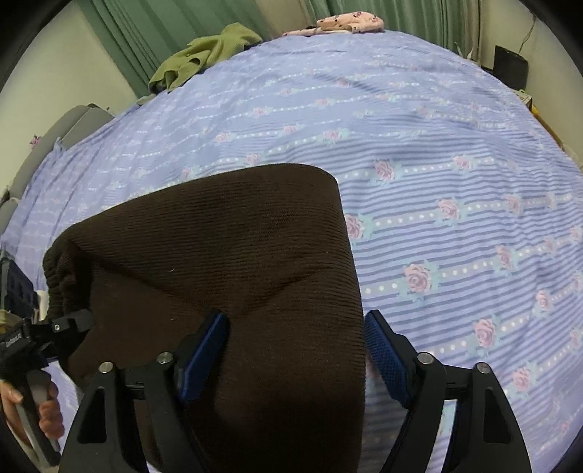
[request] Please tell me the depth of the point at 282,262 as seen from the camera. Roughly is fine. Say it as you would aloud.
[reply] one hundred seventeen millimetres
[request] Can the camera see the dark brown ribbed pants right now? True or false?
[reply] true
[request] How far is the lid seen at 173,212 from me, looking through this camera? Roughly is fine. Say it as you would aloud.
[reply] not found
